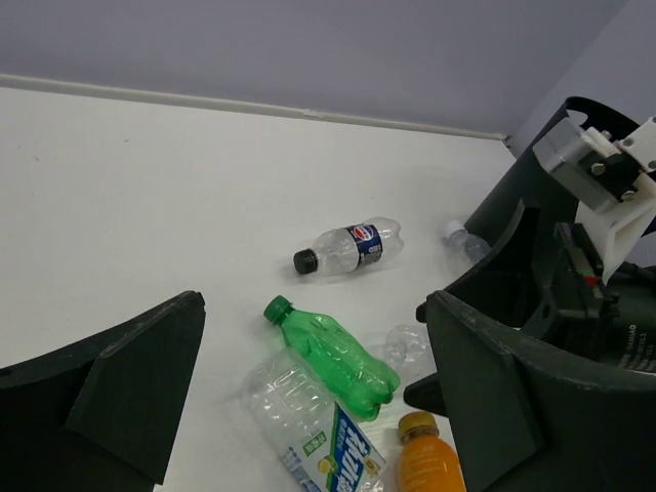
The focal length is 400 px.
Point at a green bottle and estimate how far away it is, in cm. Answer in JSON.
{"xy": [363, 381], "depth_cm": 39.8}
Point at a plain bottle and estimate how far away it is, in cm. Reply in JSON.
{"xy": [342, 250], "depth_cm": 49.4}
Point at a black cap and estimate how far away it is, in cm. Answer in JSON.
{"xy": [305, 261], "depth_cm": 47.8}
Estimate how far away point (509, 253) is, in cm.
27.4
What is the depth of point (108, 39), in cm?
56.6
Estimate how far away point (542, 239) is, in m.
0.266
